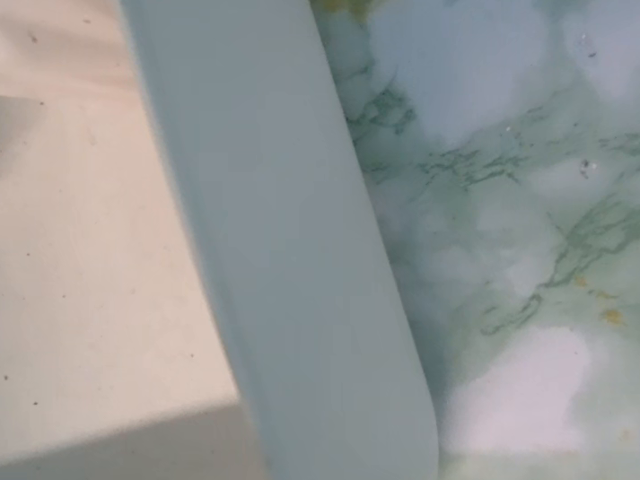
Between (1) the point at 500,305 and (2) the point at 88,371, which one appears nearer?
(1) the point at 500,305

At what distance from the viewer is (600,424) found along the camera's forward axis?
0.142 metres

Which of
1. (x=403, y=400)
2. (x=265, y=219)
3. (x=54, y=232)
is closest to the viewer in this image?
(x=265, y=219)

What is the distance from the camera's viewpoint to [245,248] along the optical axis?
3.98 inches

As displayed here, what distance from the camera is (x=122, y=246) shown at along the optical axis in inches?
8.22

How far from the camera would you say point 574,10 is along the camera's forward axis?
0.437 ft

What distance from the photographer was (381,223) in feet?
0.539

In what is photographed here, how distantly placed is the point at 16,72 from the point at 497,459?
14.7 cm

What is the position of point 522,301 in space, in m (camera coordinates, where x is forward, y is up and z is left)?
(0.148, -0.015, -0.052)

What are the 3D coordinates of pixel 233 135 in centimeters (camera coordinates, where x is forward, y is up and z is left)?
(10.8, 1.7, 1.4)

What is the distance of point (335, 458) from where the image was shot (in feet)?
0.351

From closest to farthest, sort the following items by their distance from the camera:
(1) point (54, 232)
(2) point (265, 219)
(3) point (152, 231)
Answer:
(2) point (265, 219) < (3) point (152, 231) < (1) point (54, 232)

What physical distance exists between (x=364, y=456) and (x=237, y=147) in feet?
0.192

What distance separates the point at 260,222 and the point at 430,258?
66mm

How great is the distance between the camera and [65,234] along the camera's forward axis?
22.1 centimetres

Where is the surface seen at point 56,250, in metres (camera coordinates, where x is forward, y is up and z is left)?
(0.224, -0.003, 0.089)

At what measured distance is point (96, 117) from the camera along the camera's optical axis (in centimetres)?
20.7

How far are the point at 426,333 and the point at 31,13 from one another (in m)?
0.115

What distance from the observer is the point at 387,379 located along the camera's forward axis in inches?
5.26

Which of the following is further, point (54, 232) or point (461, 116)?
point (54, 232)

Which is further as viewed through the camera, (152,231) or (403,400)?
(152,231)

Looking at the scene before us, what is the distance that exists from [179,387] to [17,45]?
10.9cm

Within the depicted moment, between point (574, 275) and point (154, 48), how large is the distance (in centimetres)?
10.4
